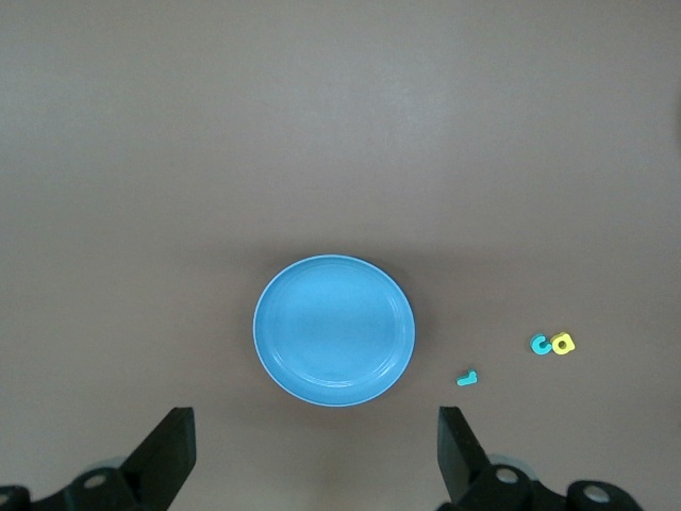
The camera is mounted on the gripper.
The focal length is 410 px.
How far off is the point at column 241, row 205 from whoever took this picture?
A. 181 mm B. 109 mm C. 499 mm D. 301 mm
C. 499 mm
Camera-to-point at column 507, row 287 range?
A. 249 mm B. 503 mm C. 1019 mm
B. 503 mm
Depth ordering question: the point at column 263, row 408 in front of the point at column 628, row 20 relative to the camera?
A. No B. Yes
A. No
How far does the point at column 208, row 455 lie from the point of view of this shot?
A. 229 mm B. 145 mm C. 363 mm D. 576 mm
D. 576 mm
Looking at this photo, what's the depth of the point at column 494, row 462?
A. 554 mm B. 1077 mm
A. 554 mm
Find the distance between the point at column 338, row 219 and the camera.
A. 301 mm B. 497 mm C. 1350 mm D. 819 mm
B. 497 mm
how far between the point at column 241, row 205 and the point at column 494, row 462
A. 285 mm B. 792 mm C. 475 mm D. 1320 mm
C. 475 mm
